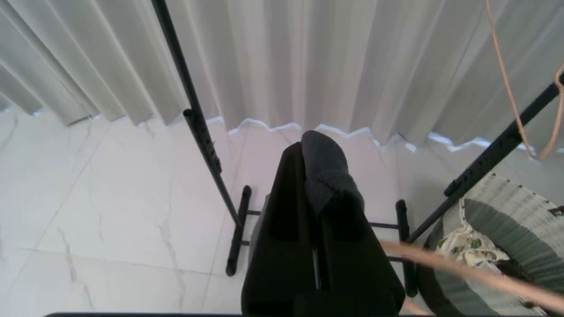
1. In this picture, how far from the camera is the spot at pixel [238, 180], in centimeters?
Somewhere near 141.2 cm.
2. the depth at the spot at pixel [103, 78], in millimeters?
The spot at pixel [103, 78] sits about 1335 mm away.
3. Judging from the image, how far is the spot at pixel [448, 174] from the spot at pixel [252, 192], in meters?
They're about 0.962 m apart.
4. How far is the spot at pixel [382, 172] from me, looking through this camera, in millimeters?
About 1420 mm from the camera.
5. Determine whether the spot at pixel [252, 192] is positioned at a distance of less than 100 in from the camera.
yep
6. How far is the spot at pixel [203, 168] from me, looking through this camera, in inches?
Roughly 56.9 in.
